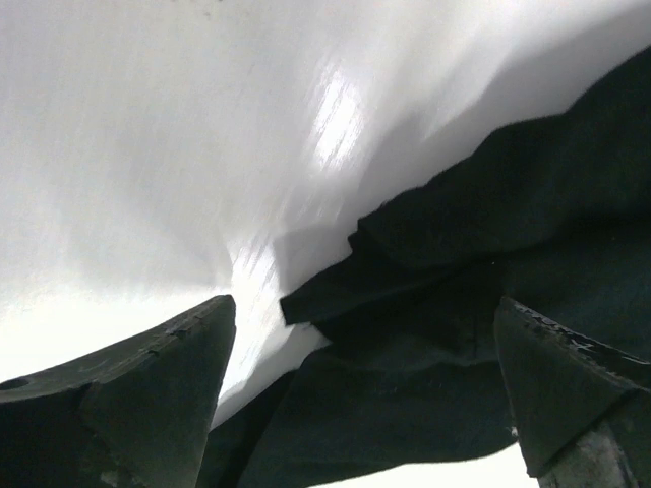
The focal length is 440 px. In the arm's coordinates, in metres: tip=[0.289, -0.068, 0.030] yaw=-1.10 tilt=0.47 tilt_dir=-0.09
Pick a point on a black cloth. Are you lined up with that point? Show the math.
Black cloth: pixel (611, 216)
Going straight down, the gripper lands at: (354, 289)
Gap right in the image ≈ 0.089 m
Gap up in the image ≈ 0.027 m
Image right, in the arm's axes = (cos(yaw), sin(yaw)) = (cos(-1.10), sin(-1.10)) = (0.454, -0.891)
Image up, in the arm's axes = (-sin(yaw), cos(yaw)) = (0.891, 0.454)
Move = gap right × image right + gap up × image up = 0.089 × (0.454, -0.891) + 0.027 × (0.891, 0.454) = (0.064, -0.067) m
Target = tip + move = (0.289, -0.068) + (0.064, -0.067) = (0.353, -0.135) m
Distance to move = √(0.064² + (-0.067)²) = 0.093 m
Lined up (within 0.02 m)? 0.093 ≥ 0.02, so no
